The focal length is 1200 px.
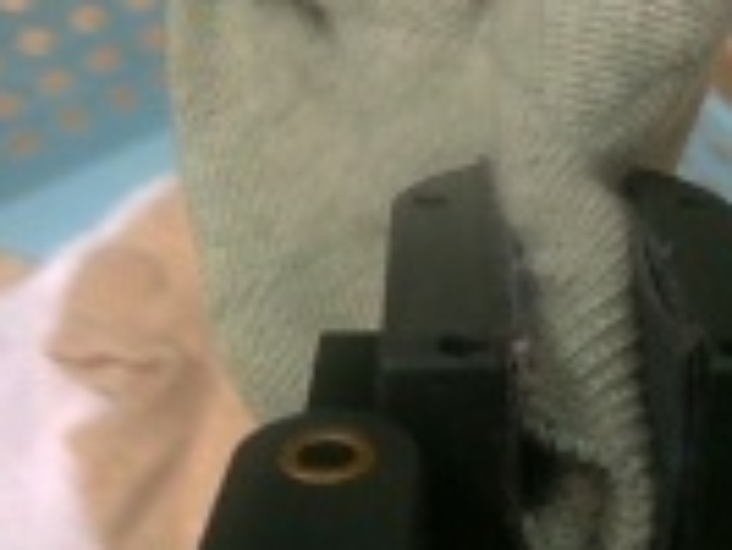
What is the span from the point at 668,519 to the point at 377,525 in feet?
0.082

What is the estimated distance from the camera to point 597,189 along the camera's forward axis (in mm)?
98

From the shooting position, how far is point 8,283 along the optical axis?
0.333 meters

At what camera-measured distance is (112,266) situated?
29.7cm

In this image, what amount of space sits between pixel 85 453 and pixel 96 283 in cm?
4.2

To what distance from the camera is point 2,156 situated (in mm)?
343

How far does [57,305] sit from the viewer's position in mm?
304

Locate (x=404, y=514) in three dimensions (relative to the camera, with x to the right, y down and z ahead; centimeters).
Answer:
(0.2, 1.3, 6.6)

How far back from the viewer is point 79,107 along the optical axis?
0.344 meters

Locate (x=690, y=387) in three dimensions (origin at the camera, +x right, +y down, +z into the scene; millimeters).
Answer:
(21, 7, 77)

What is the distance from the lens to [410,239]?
3.64 inches

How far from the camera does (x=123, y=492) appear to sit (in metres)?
0.276
